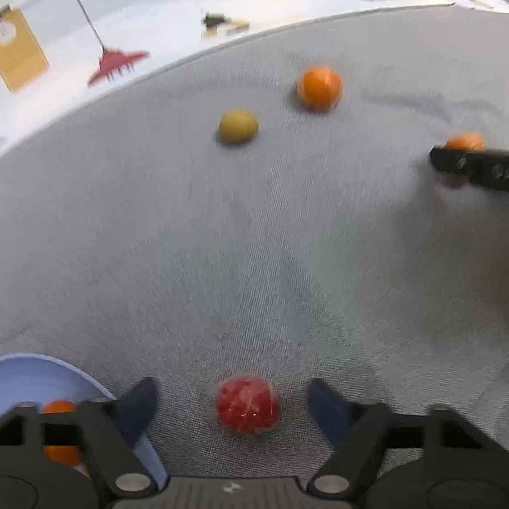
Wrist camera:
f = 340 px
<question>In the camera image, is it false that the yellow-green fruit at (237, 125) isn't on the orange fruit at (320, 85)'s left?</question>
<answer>yes</answer>
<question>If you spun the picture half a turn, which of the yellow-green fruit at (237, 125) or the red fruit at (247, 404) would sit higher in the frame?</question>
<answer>the red fruit</answer>
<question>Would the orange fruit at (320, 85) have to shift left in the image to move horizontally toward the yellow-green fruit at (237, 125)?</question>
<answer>yes</answer>
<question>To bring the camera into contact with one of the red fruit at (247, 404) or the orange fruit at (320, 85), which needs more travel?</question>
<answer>the orange fruit</answer>
